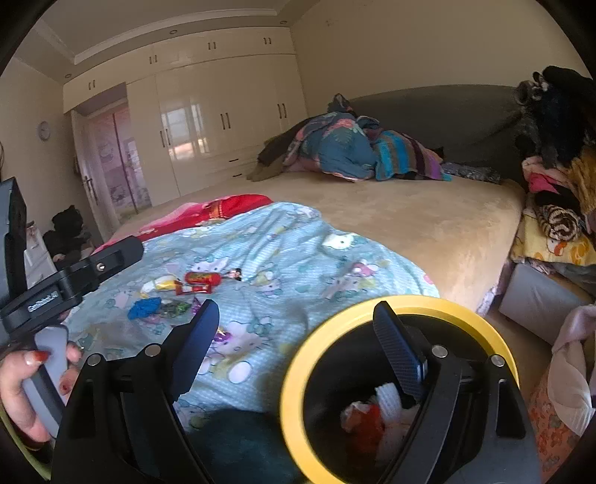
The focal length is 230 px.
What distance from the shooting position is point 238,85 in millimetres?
2402

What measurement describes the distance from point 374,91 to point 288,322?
2.321m

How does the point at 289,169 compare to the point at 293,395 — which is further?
the point at 289,169

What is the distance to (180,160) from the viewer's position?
2.450m

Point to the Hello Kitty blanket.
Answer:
(298, 245)

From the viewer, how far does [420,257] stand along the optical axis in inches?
17.16

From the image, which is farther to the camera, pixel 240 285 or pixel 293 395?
pixel 240 285

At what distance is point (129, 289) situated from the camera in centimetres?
42.7

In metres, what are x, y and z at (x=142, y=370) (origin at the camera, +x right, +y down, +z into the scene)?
(-0.056, 0.046, 0.060)

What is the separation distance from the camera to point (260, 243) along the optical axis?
0.557 metres

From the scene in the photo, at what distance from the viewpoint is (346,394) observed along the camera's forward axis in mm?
213

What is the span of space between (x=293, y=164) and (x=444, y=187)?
117.6cm

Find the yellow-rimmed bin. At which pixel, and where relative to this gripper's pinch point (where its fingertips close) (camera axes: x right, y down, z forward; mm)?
[298, 372], offset (1, 102, 90)

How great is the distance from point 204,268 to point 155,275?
0.420 ft

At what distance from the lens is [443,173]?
37.27 inches

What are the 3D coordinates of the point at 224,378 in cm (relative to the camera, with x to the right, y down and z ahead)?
(-9.3, 17.4, 24.9)

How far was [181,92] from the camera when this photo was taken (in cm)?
210.7

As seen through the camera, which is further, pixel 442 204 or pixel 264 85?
pixel 264 85

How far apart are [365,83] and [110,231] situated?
12.105 ft
